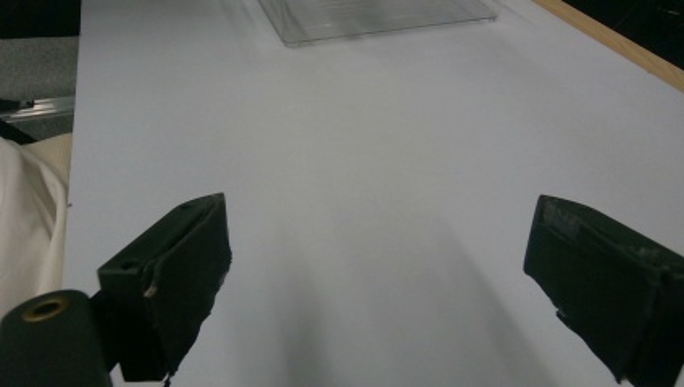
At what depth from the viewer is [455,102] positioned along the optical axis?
287 millimetres

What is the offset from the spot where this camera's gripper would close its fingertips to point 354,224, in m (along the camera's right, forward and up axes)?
(-0.001, 0.093, -0.010)

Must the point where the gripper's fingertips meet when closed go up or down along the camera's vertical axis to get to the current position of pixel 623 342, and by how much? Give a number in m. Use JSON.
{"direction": "down", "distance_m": 0.020}

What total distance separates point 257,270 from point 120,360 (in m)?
0.120

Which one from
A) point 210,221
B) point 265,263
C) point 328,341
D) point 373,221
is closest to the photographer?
point 210,221

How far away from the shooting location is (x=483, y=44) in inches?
13.73

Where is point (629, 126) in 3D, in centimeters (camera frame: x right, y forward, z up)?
(23.6, 28.3, 5.5)

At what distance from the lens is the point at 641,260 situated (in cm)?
6.2

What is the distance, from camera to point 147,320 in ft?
0.202

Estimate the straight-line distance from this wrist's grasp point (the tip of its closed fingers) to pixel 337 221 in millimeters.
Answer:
95

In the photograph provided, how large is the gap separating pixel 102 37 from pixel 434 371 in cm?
37.8

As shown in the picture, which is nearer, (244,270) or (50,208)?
(244,270)

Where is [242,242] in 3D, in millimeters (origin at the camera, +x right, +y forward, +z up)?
(-54, 194, -27)

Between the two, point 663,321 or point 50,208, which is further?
point 50,208

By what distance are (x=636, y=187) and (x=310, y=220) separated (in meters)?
0.226

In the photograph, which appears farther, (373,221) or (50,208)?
(50,208)

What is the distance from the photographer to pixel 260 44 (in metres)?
0.322

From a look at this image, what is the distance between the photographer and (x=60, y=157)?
29.0 cm

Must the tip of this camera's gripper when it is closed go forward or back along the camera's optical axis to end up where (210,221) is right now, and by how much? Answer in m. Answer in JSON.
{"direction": "back", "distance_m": 0.032}

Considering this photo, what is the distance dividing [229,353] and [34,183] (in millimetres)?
210

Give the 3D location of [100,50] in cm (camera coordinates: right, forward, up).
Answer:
(-20.9, 30.3, 12.6)

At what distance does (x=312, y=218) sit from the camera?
0.678 ft

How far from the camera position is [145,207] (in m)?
0.206

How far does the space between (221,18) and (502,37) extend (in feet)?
0.942

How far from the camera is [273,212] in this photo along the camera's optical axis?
0.208 m

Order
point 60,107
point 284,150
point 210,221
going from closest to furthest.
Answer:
1. point 210,221
2. point 284,150
3. point 60,107

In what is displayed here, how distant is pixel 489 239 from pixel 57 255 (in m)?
0.259
